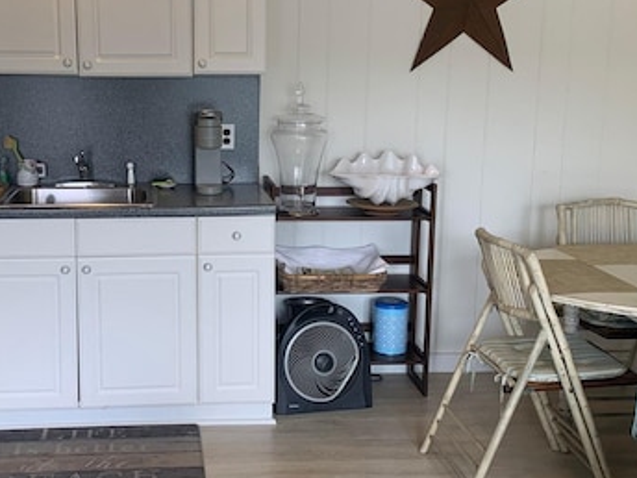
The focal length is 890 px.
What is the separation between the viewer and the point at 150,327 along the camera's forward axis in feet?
11.1

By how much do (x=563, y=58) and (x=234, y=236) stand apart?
1754 millimetres

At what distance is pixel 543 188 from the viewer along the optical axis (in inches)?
164

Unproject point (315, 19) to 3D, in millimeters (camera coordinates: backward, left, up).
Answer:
(-3852, 14, 953)

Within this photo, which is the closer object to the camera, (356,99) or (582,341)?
(582,341)

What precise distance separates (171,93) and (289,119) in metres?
0.53

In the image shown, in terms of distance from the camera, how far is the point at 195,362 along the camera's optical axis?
3.45m

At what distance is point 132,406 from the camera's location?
3456mm

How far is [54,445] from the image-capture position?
3296 millimetres

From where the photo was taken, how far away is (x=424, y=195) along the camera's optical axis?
12.8 ft

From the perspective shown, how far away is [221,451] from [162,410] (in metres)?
0.34

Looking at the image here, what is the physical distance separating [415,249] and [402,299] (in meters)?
0.26

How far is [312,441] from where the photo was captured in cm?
343

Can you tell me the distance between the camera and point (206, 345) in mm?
3447

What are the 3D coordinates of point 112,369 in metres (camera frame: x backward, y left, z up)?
(-3.39, 0.80, -0.50)

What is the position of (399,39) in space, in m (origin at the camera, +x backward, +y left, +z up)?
(-3.94, -0.35, 0.88)

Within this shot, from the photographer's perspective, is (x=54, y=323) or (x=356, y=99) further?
(x=356, y=99)

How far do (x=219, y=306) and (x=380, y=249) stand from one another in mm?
955

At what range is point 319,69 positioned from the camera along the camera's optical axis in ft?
12.8

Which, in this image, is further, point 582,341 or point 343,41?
point 343,41

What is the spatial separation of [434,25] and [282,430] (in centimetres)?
186
